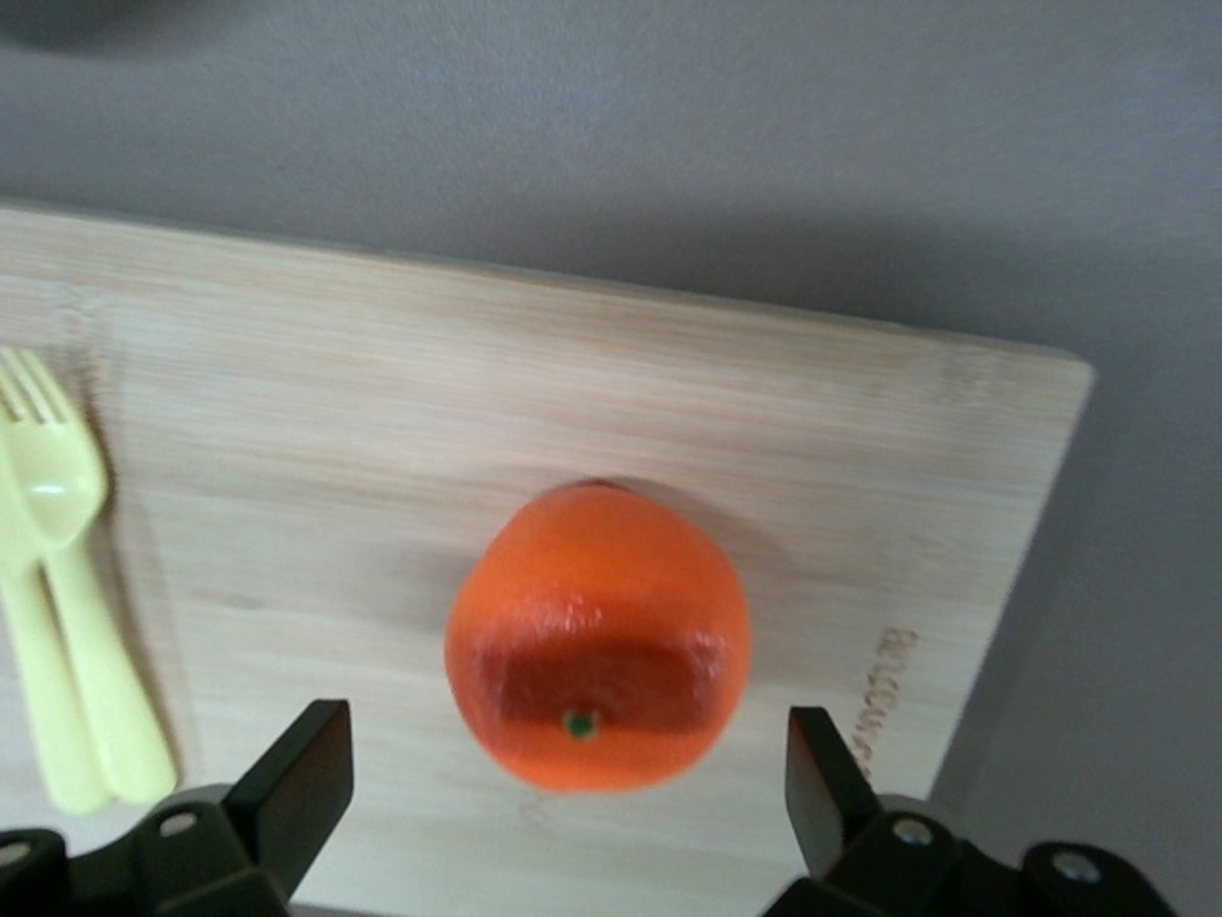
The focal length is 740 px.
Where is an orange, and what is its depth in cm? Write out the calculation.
Pixel: (600, 629)
Opposite edges: (514, 774), (685, 518)
Apparent size = √((685 - 514)² + (774 - 518)²) = 308 px
True size ≈ 7.3 cm
Distance = focal length × true size / apparent size = 740 × 7.3 / 308 = 17.5 cm
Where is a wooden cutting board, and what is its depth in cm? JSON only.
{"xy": [325, 421], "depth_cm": 19.8}
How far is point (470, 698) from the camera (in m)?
0.171
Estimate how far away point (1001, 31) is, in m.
0.170
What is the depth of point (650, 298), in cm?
18.5
